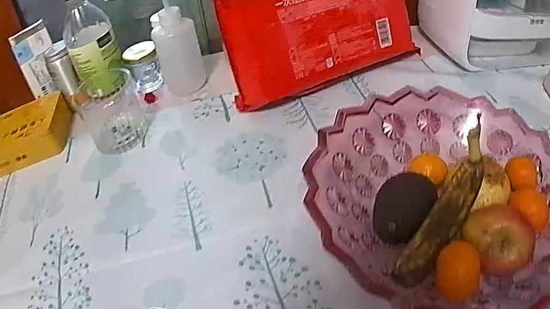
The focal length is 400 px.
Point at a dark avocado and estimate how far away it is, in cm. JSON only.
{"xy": [403, 205], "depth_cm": 33.5}
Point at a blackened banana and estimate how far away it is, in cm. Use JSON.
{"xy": [441, 219], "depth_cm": 31.8}
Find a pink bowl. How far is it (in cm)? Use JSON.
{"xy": [358, 136], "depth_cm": 39.9}
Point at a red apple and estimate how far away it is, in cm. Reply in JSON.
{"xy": [497, 238], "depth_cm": 29.5}
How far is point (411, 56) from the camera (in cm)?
58.3
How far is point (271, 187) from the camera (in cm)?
42.6
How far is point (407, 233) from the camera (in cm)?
32.7
